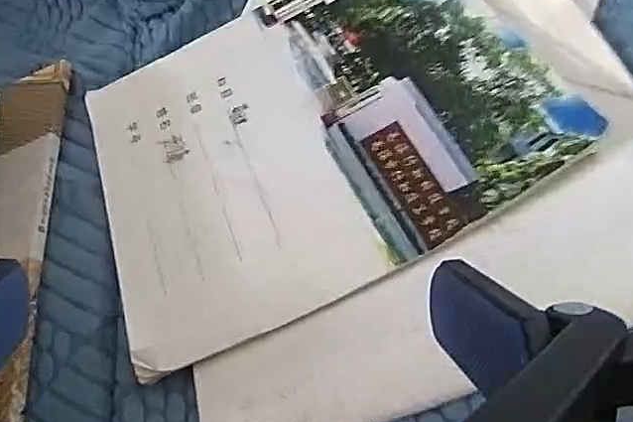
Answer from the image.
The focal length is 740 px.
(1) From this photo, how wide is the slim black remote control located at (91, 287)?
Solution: no slim black remote control in this image
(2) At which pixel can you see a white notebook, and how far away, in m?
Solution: (218, 205), 0.301 meters
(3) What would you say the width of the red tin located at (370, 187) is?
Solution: no red tin in view
